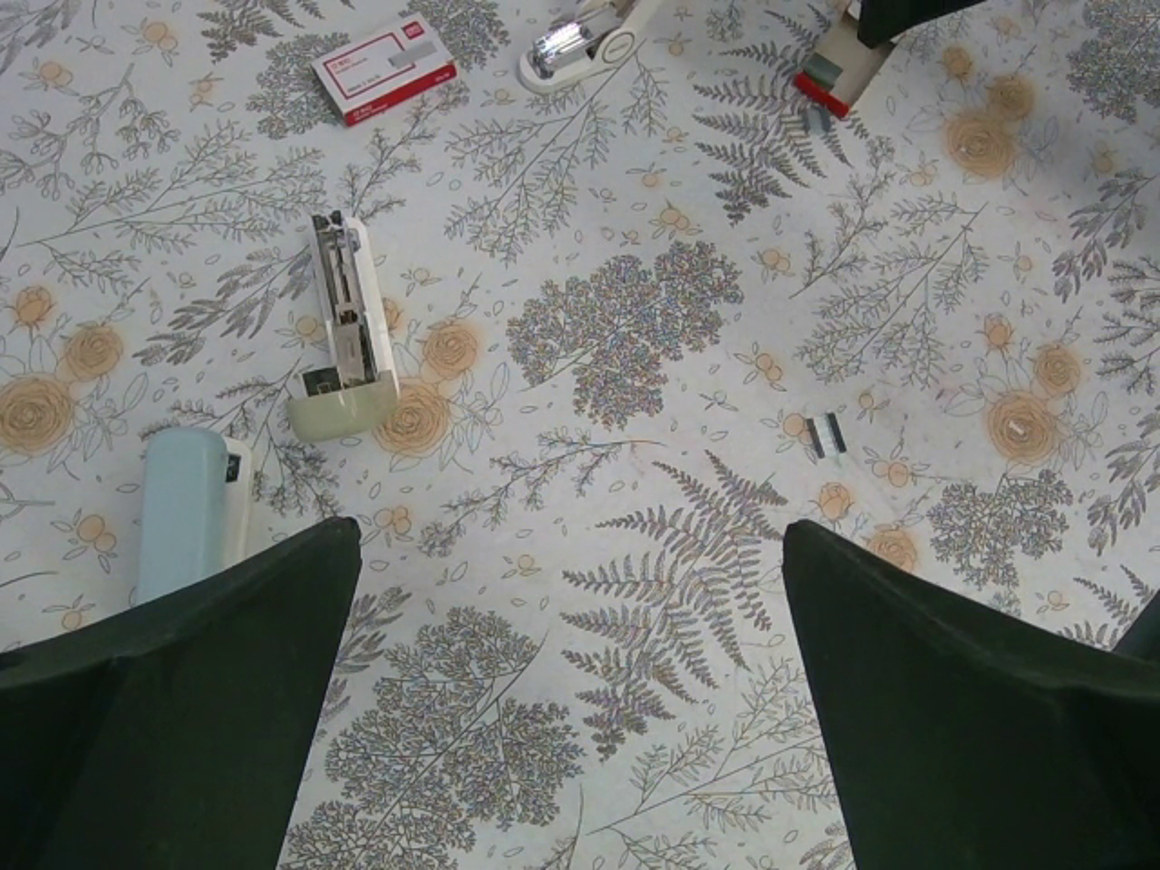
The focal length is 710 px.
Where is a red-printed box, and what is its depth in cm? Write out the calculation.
Pixel: (388, 67)
Opposite edges: (330, 95), (440, 41)
Span in pixels = √((440 - 330)² + (95 - 41)²) = 123 px
Actual span ≈ 6.8 cm
Depth = focal length × actual span / span in pixels = 710 × 6.8 / 123 = 39.3 cm
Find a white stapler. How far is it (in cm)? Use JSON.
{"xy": [352, 397], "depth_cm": 28.3}
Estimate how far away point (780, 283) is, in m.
0.385
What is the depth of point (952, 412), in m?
0.379
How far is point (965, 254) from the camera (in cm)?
39.9
